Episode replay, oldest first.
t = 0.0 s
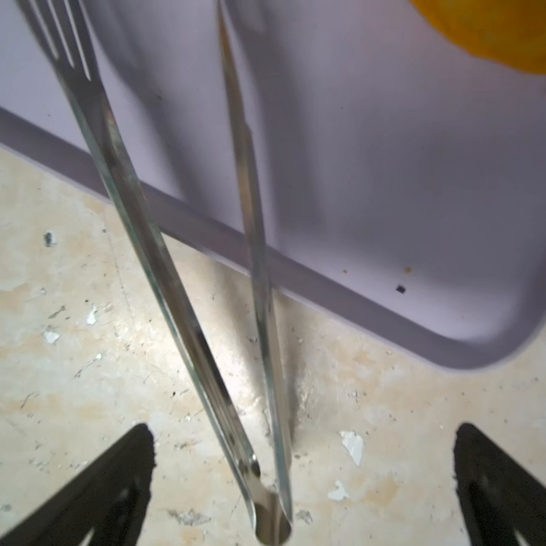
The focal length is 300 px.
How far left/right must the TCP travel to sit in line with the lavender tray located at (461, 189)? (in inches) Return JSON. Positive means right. {"right_in": 2.6}
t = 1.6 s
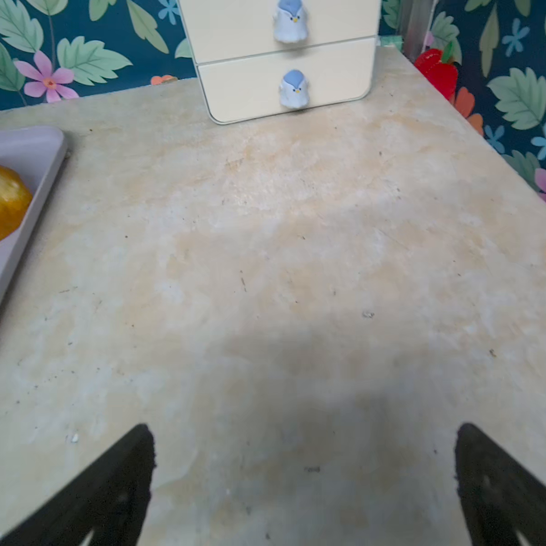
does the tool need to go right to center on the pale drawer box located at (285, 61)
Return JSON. {"value": false}
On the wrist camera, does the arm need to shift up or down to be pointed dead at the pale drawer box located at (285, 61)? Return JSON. {"value": "up"}
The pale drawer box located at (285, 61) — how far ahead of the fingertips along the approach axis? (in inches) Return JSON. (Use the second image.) {"value_in": 10.6}
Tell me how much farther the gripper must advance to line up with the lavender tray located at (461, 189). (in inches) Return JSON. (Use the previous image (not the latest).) {"value_in": 2.9}
